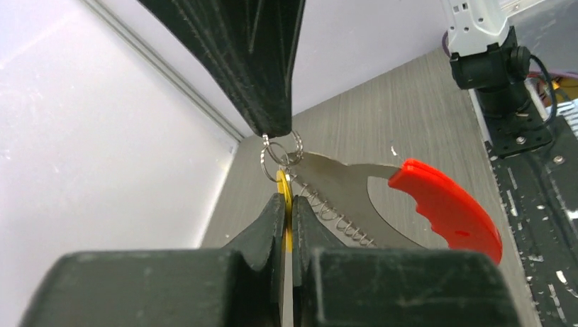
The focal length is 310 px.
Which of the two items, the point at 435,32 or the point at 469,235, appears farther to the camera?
the point at 435,32

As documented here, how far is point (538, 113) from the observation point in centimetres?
45.0

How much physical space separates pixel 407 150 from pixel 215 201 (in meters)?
0.582

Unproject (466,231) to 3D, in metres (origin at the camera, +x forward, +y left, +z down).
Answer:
(0.147, -0.086, 0.033)

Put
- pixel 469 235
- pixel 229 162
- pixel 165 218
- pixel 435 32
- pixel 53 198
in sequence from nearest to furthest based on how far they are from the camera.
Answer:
pixel 469 235, pixel 53 198, pixel 435 32, pixel 165 218, pixel 229 162

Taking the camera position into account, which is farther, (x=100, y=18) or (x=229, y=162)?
(x=229, y=162)

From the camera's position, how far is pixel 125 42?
34.50 inches

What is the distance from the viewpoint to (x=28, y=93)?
0.659 metres

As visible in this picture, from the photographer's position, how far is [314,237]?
0.297 ft

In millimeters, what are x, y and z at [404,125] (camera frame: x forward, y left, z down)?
(626, -238, -79)

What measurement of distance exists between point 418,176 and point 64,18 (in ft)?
3.130

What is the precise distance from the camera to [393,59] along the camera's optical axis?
0.782 meters

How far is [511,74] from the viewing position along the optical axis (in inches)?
16.13

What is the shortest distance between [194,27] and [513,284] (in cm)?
42.7

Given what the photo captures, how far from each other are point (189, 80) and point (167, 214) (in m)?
0.426

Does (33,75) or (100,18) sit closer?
(33,75)

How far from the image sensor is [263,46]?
12.7 centimetres

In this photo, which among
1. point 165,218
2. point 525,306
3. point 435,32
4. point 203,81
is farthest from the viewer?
point 203,81

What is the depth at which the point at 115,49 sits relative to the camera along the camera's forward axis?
2.782 ft

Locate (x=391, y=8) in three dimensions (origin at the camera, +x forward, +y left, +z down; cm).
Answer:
(69.5, -23.4, -35.4)

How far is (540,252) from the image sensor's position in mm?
354

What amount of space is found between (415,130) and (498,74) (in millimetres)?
200

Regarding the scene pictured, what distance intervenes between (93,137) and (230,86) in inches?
29.73
